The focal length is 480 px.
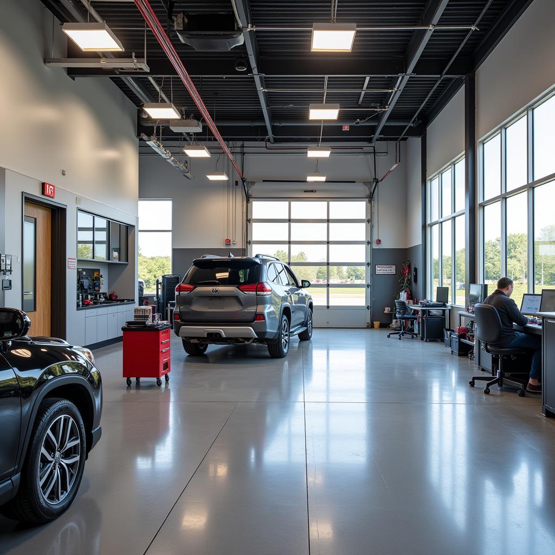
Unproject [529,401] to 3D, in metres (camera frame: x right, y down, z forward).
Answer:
(2.80, 1.38, 5.36)

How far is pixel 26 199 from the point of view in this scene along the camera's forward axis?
721cm

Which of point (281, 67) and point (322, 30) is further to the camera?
point (281, 67)

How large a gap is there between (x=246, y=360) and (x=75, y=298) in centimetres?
328

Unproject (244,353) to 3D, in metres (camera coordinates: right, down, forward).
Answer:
(-0.61, 1.39, 8.79)

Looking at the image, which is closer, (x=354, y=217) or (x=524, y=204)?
(x=524, y=204)

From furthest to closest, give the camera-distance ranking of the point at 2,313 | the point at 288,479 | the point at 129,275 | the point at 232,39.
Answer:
the point at 129,275
the point at 232,39
the point at 288,479
the point at 2,313

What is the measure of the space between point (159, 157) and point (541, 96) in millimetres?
10872

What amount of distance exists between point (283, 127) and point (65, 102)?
6.42 meters

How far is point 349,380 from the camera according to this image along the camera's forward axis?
630 centimetres

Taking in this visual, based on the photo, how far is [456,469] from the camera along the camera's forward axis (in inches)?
129

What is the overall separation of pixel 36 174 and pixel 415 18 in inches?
255

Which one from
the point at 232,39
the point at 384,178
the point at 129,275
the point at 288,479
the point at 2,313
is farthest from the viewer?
the point at 384,178

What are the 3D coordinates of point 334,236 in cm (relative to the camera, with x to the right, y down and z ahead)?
(174, -128, 1484)

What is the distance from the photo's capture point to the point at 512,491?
9.65 feet

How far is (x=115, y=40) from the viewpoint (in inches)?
237

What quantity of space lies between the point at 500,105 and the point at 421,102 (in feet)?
12.7

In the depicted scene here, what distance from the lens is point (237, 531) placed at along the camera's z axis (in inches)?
96.1

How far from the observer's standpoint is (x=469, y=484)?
304cm

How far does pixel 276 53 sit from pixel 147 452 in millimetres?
7723

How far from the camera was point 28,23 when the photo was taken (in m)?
7.07

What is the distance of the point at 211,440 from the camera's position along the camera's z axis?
3.86 m

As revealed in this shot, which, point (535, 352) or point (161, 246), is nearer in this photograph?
point (535, 352)
